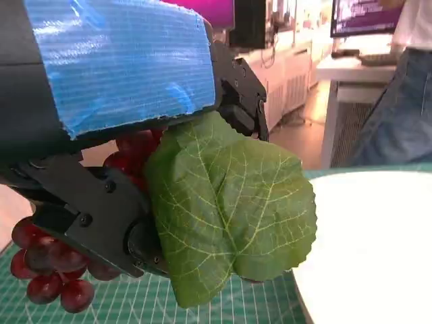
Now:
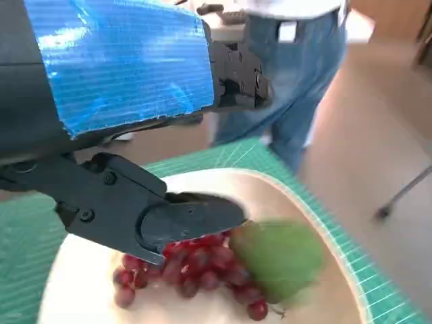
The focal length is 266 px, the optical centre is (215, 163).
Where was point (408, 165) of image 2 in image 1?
out of view
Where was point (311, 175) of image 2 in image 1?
out of view
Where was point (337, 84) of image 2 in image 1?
out of view
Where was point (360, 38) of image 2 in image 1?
out of view
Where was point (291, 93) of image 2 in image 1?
out of view
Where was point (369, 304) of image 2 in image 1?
out of view
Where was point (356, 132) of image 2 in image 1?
out of view
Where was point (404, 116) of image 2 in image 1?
out of view
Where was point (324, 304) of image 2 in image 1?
out of view
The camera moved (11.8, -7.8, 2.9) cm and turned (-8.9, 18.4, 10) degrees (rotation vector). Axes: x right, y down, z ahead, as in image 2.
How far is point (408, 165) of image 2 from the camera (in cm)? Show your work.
Match in image 1: out of view, so can't triangulate
Estimated depth: about 157.3 cm
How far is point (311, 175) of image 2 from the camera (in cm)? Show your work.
Match in image 1: out of view, so can't triangulate
Estimated depth: about 152.9 cm
